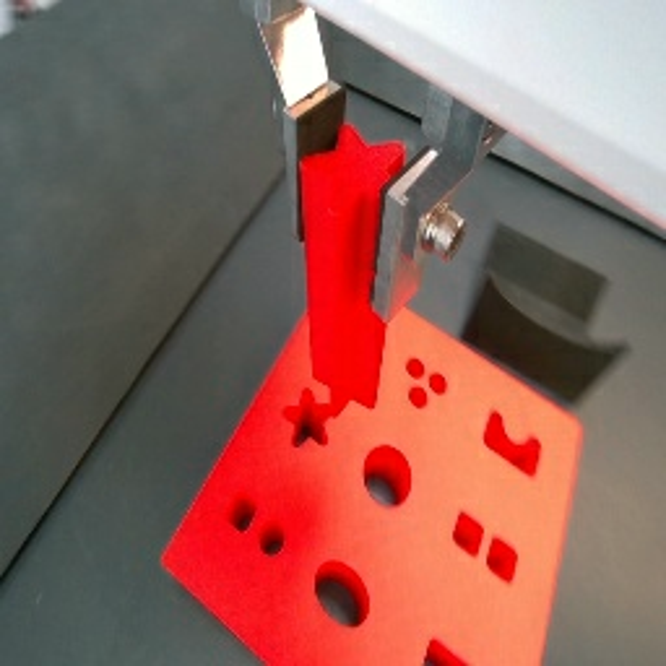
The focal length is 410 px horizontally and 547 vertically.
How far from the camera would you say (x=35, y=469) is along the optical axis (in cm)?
30.2

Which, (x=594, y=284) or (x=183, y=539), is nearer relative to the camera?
(x=183, y=539)

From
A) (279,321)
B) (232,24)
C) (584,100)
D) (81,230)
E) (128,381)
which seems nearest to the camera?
(584,100)

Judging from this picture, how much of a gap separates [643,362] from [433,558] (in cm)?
30.4

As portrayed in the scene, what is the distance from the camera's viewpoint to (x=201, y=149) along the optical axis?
41.0 centimetres

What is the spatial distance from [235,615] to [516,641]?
176 mm

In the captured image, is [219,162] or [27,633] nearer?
[27,633]

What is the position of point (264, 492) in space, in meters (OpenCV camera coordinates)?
(-0.042, 0.082, 0.283)

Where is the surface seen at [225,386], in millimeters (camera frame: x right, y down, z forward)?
(-91, 34, 371)

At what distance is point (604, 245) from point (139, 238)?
514mm

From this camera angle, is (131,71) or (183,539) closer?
(183,539)

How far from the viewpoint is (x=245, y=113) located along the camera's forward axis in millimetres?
448

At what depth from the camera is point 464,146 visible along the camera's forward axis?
10.9cm

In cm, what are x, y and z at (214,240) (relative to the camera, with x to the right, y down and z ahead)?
(-11.4, -7.4, 42.1)

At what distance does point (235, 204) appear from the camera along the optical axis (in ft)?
1.45

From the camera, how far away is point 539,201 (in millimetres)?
507

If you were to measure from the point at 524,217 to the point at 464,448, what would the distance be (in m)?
0.29

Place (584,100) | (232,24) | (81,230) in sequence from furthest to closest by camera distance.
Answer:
1. (232,24)
2. (81,230)
3. (584,100)

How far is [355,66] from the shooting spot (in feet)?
1.95

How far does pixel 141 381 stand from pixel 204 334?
0.06 meters

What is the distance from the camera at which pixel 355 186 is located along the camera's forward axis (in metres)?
0.13

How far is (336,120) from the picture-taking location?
144 mm

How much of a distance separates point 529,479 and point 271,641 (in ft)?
0.66
